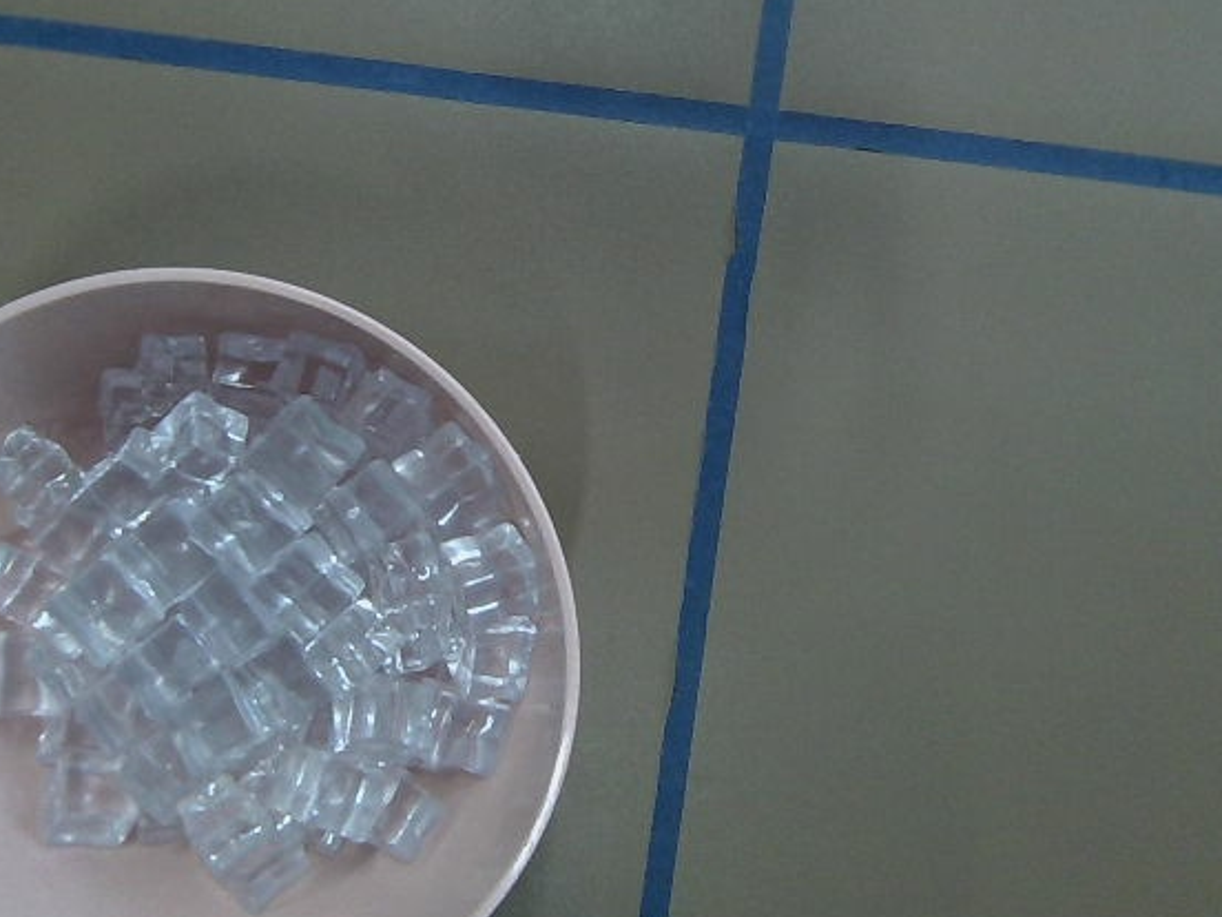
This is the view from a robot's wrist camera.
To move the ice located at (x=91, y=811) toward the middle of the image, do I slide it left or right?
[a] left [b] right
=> b
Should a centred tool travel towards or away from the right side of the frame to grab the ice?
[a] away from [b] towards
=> a
